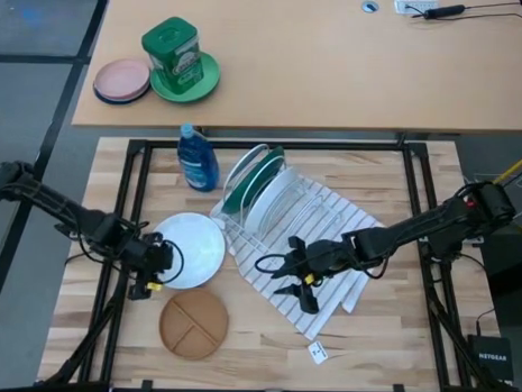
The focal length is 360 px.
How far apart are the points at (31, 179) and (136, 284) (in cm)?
32.3
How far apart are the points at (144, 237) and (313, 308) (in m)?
0.482
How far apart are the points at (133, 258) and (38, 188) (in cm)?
24.0
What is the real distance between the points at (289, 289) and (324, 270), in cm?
10.0
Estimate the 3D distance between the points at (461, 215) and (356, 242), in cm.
20.8
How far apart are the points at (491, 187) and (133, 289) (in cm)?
81.0
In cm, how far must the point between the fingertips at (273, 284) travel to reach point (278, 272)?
3.4
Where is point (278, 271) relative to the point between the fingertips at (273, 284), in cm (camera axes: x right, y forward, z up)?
1.4, -0.4, 3.3
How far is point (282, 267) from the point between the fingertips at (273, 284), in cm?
4.8
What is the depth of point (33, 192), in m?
0.736
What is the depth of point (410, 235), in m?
0.704
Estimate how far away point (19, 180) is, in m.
0.736
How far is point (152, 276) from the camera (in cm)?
88.9
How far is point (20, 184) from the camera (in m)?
0.730
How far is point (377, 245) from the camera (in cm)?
73.1
